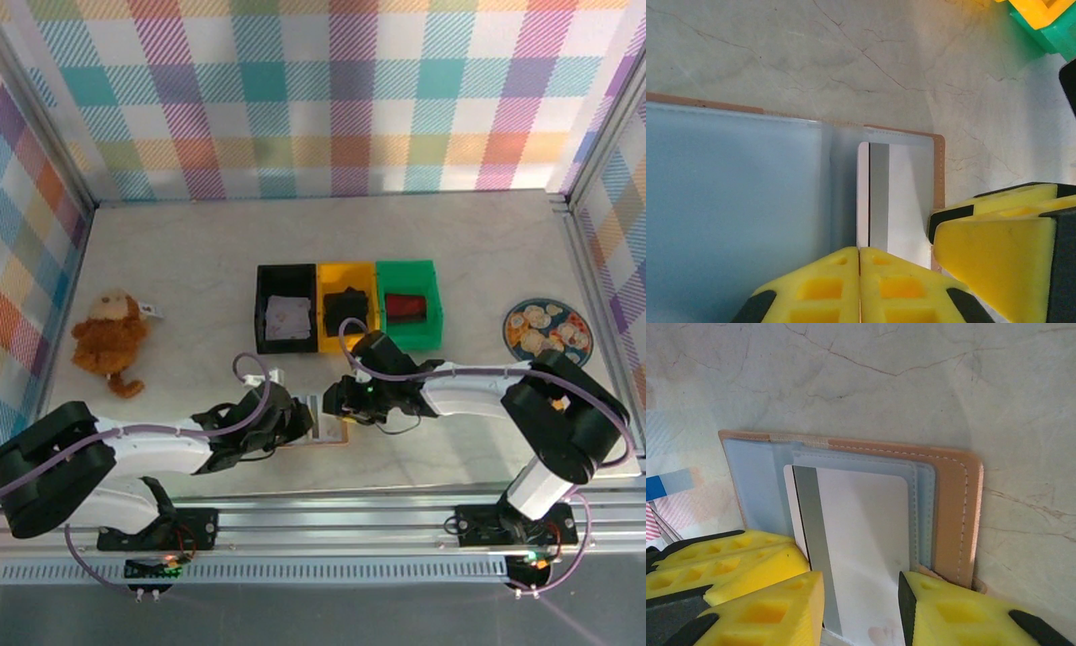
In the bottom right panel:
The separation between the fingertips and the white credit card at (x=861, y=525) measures 0.8 in.
